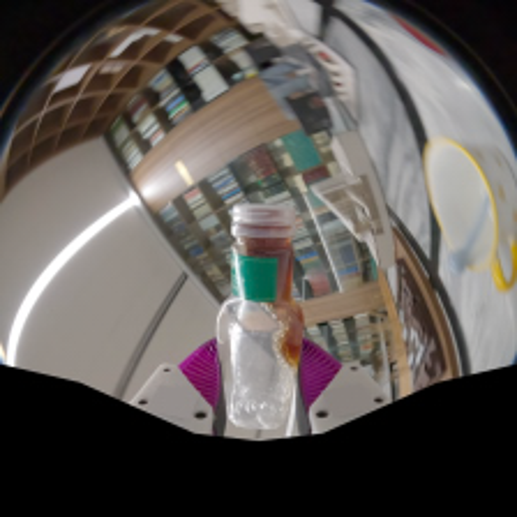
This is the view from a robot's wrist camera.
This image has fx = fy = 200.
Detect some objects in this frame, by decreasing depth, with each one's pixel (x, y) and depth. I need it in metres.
- book: [317, 174]; 1.967 m
- book: [301, 148]; 1.840 m
- book: [310, 109]; 0.404 m

